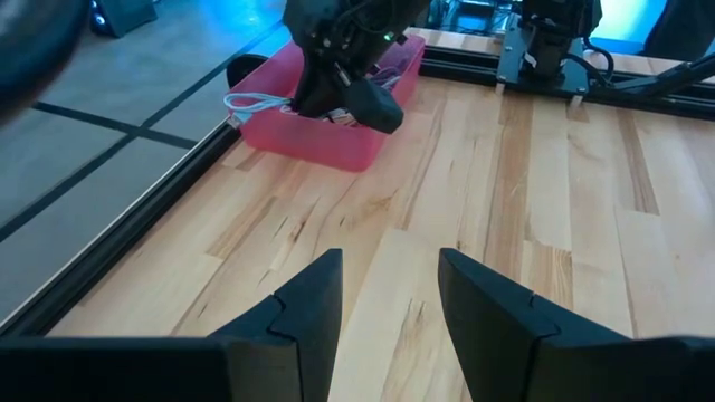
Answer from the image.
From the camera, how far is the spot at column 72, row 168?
approx. 171.3 centimeters
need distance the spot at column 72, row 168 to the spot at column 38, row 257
approx. 54.6 centimeters
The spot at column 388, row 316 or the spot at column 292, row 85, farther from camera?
the spot at column 292, row 85
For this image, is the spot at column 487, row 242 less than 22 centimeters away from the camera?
no
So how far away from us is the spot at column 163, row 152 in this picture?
approx. 179.1 centimeters
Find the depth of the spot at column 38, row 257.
approx. 135.1 centimeters
